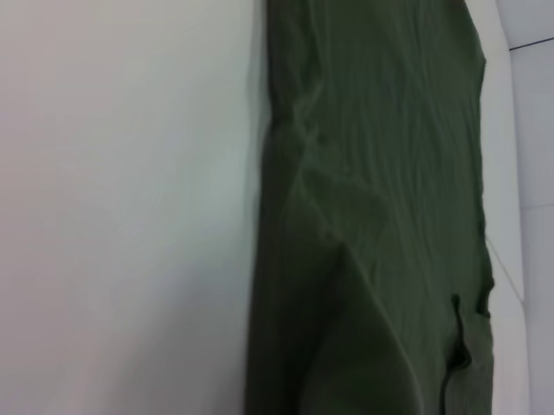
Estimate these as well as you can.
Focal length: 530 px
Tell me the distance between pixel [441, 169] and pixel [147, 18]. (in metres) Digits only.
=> 0.404
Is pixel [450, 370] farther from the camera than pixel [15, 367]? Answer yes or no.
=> yes
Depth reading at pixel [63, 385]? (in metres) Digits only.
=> 0.147
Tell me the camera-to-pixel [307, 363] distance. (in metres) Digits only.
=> 0.236
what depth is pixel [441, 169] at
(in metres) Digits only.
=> 0.534
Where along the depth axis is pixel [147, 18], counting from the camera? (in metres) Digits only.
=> 0.195
